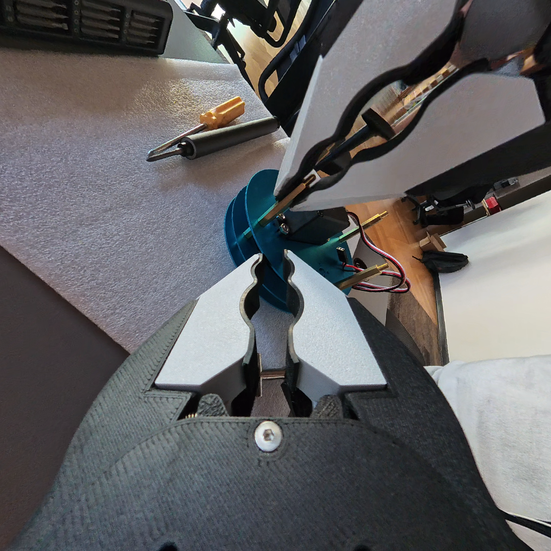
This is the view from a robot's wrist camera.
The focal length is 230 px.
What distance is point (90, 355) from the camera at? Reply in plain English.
11.1cm from the camera.
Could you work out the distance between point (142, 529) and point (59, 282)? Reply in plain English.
approx 11.7cm
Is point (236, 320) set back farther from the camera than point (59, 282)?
nope
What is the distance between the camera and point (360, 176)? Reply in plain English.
About 10.2cm from the camera.
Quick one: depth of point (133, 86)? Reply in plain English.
It's roughly 18.3cm from the lens.
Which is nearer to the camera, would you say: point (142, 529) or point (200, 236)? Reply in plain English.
That's point (142, 529).
